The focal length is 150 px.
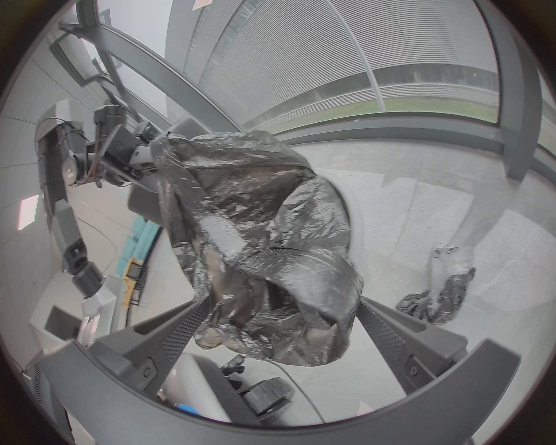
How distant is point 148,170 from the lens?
15.7 cm
